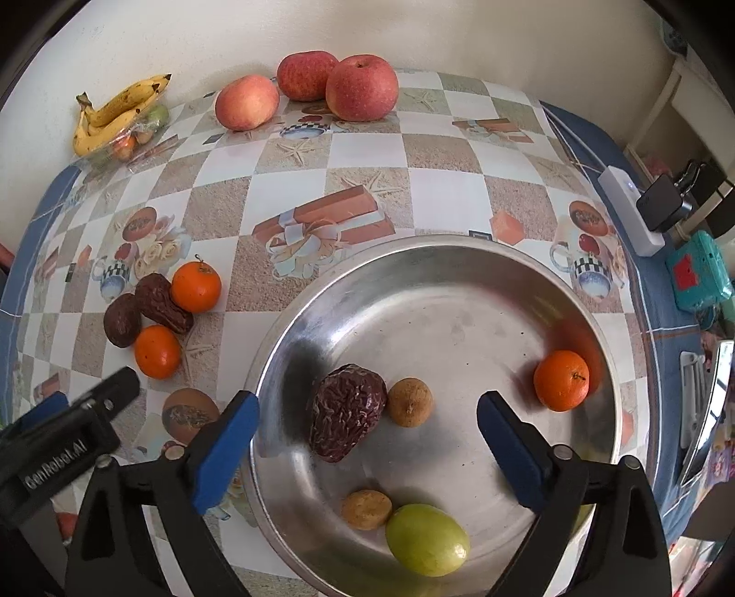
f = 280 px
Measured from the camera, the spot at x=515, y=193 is 19.4cm away.
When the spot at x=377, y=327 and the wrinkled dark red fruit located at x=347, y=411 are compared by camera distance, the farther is the spot at x=377, y=327.
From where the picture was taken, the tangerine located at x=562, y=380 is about 12.9cm away.
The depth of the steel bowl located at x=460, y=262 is 15.8cm.
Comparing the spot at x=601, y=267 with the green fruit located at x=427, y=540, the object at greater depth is the spot at x=601, y=267.
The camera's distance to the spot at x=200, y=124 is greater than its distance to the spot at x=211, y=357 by 9.2cm.
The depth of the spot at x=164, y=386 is 15.4cm.
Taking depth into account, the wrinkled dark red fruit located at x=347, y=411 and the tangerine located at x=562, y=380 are 12.0cm apart.
